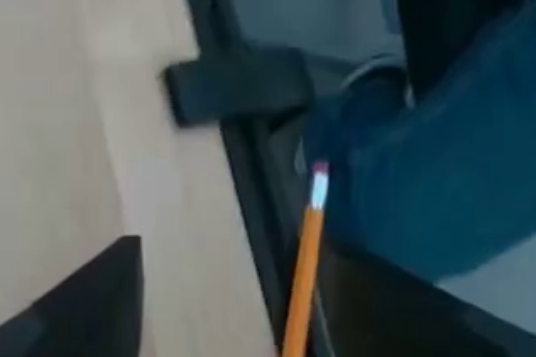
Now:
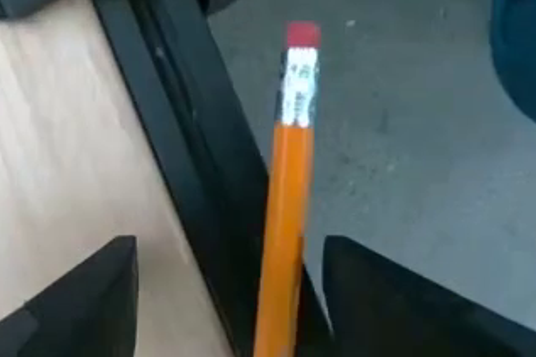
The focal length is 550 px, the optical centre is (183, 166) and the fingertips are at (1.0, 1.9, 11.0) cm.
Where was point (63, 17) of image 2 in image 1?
[204, 131]
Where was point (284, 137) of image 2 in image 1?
[311, 215]
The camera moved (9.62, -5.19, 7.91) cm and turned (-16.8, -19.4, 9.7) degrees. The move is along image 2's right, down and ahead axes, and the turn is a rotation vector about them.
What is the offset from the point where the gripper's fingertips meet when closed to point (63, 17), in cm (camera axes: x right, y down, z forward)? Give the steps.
In image 1: (204, 131)
Lens distortion: small
With the camera's turn undone = (204, 131) rotated by (16.8, 19.4, -9.7) degrees = (387, -70)
Shift in x = 387 - 63 = 324 px
Pixels from centre = 387 - 183 = 204 px
Depth = (focal length * move right - pixels from centre * move ahead) / shift = (550 * 9.62 - 204 * 7.91) / 324 = (5291 - 1613.64) / 324 = 3677.36 / 324 = 11.3 cm
Right of the camera = (x - centre x) * depth / focal length = (63 - 183) * 11.3 / 550 = -2.5 cm
Down from the camera = (y - centre y) * depth / focal length = (17 - 166) * 11.3 / 550 = -3.1 cm
From the fingertips = (right, down, depth) - fingertips = (-2.5, -3.1, 11.3) - (1.0, 1.9, 11.0) = (-3.5, -5.0, 0.3) cm
If I closed now, would that point be between the fingertips? no
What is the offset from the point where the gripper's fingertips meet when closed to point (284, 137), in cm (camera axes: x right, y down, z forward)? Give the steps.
In image 1: (311, 215)
Lens distortion: small
With the camera's turn undone = (311, 215) rotated by (16.8, 19.4, -9.7) degrees = (533, 1)
Shift in x = 533 - 284 = 249 px
Pixels from centre = 533 - 183 = 350 px
Depth = (focal length * move right - pixels from centre * move ahead) / shift = (550 * 9.62 - 350 * 7.91) / 249 = (5291 - 2768.5) / 249 = 2522.5 / 249 = 10.1 cm
Right of the camera = (x - centre x) * depth / focal length = (284 - 183) * 10.1 / 550 = 1.9 cm
Down from the camera = (y - centre y) * depth / focal length = (137 - 166) * 10.1 / 550 = -0.5 cm
From the fingertips = (right, down, depth) - fingertips = (1.9, -0.5, 10.1) - (1.0, 1.9, 11.0) = (0.9, -2.4, -0.9) cm
If I closed now, would that point be between the fingertips? no
